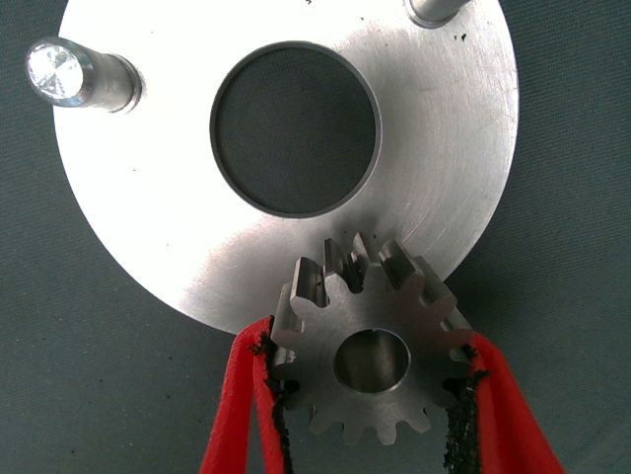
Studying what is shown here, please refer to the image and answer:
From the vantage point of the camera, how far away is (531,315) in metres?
0.146

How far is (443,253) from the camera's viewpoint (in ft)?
0.417

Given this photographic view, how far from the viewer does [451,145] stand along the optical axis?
0.117 m

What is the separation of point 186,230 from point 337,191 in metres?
0.049

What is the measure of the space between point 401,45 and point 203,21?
0.055 m

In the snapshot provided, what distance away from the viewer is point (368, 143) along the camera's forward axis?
121mm

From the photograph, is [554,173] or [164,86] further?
[554,173]

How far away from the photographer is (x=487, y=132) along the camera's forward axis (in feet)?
0.382

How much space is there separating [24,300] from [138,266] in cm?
4.3

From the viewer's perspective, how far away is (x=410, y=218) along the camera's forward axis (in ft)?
0.403

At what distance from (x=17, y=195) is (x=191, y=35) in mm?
72

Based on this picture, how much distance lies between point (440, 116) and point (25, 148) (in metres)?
0.123

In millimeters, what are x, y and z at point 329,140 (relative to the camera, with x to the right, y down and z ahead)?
(2, -31, 119)

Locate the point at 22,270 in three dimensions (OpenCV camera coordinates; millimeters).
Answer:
(-97, 9, 122)

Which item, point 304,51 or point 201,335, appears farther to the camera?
point 201,335

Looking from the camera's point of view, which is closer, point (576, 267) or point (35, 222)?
point (35, 222)

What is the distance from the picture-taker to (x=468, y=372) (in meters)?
0.078

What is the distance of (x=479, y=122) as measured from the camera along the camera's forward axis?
0.378 feet

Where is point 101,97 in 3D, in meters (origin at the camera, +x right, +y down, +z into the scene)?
(-0.052, -0.034, 0.089)

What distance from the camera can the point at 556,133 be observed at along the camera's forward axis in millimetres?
126

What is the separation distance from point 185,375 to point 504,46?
0.149 m
